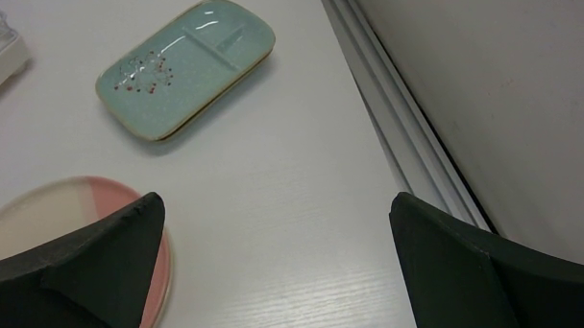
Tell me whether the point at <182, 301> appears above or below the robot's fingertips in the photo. below
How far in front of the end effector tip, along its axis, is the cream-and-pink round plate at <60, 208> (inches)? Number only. 5.2
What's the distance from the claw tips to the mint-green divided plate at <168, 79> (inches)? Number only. 14.5
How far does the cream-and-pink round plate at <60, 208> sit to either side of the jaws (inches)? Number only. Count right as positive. -9.0
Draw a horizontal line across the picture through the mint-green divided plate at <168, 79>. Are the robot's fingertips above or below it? below
